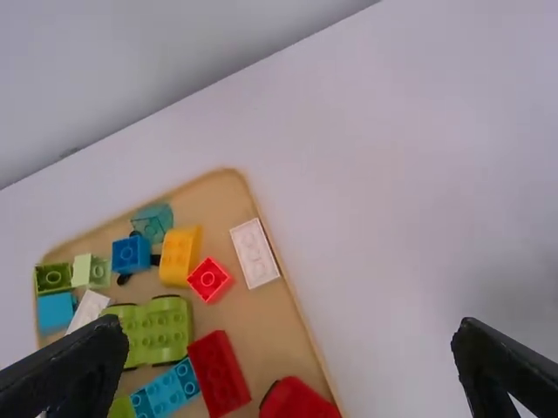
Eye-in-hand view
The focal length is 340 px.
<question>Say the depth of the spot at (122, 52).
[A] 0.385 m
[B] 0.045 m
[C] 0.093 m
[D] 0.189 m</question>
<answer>[A] 0.385 m</answer>
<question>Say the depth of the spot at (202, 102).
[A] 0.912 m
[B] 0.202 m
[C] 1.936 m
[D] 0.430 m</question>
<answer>[D] 0.430 m</answer>
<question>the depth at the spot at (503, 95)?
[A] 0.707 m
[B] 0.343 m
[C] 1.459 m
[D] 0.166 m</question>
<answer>[B] 0.343 m</answer>
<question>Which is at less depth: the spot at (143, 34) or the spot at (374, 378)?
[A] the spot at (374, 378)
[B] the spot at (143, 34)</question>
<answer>[A] the spot at (374, 378)</answer>
